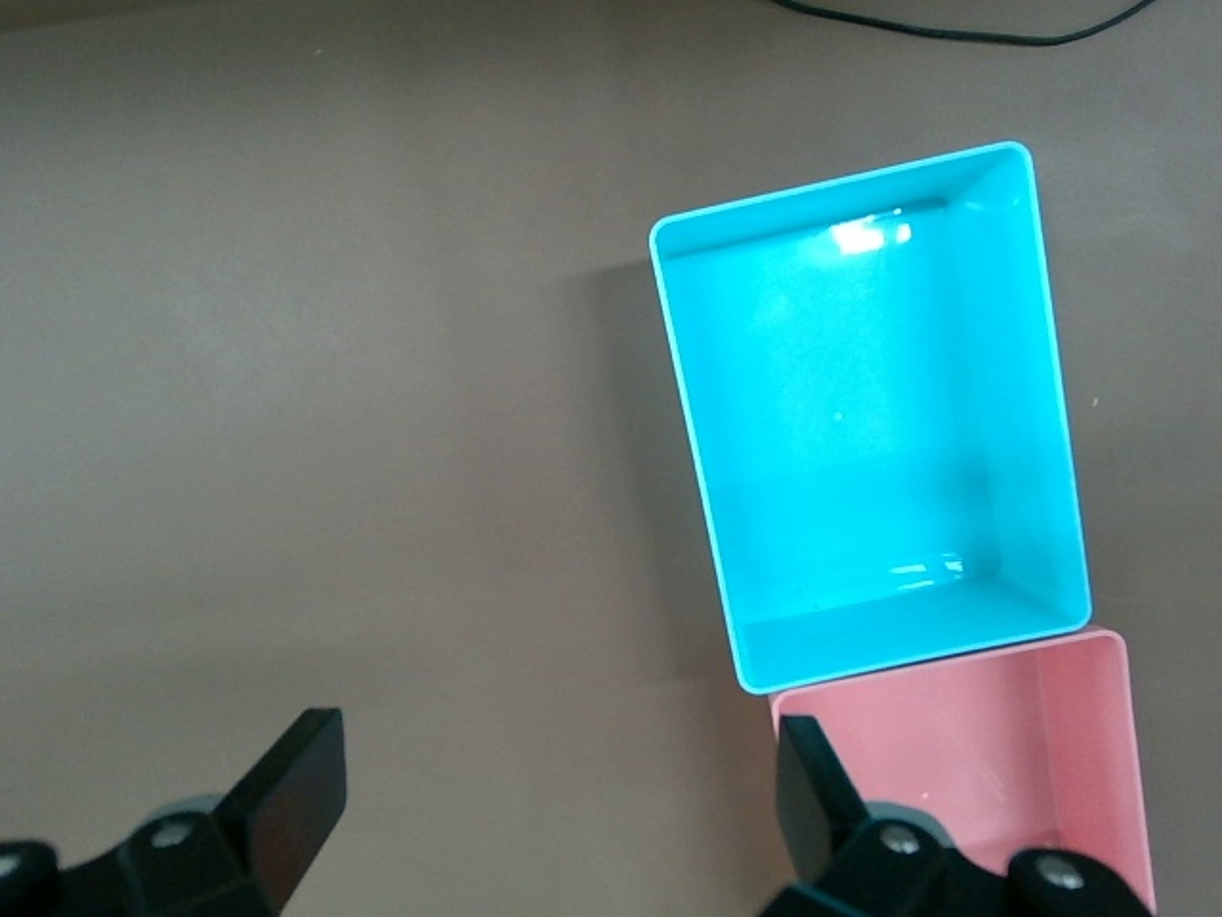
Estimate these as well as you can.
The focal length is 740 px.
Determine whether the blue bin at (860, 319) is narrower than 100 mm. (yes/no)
No.
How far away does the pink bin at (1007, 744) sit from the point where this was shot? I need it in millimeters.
Measured from the camera, the pink bin at (1007, 744) is 598 mm away.
